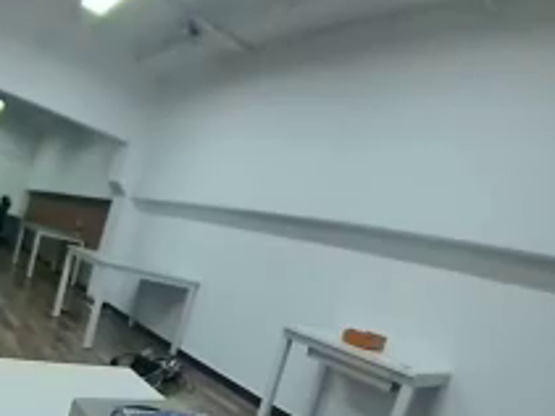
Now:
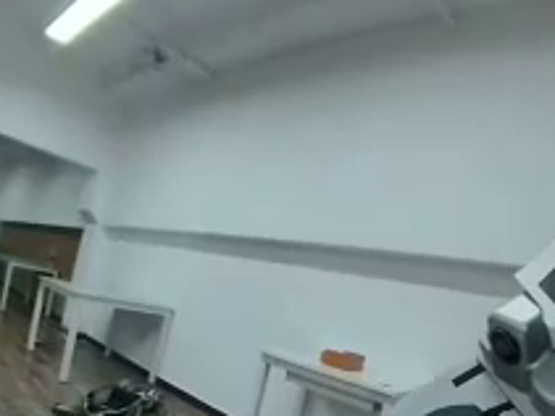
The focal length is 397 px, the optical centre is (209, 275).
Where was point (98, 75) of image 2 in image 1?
[132, 47]
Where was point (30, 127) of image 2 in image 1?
[62, 98]
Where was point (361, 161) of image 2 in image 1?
[394, 143]
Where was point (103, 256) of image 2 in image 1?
[131, 228]
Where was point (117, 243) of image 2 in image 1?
[145, 216]
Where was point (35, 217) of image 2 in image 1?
[64, 187]
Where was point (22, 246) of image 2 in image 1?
[50, 215]
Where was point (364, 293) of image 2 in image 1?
[389, 275]
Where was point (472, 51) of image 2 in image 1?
[511, 37]
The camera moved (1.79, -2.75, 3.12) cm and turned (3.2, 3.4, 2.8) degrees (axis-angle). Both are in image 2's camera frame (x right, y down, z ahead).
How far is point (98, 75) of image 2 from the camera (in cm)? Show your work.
Match in image 1: (132, 47)
Lens distortion: too large to triangulate
Depth by eye ≈ 450.6 cm
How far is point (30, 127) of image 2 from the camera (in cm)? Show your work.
Match in image 1: (62, 98)
Lens distortion: too large to triangulate
Depth by eye ≈ 409.4 cm
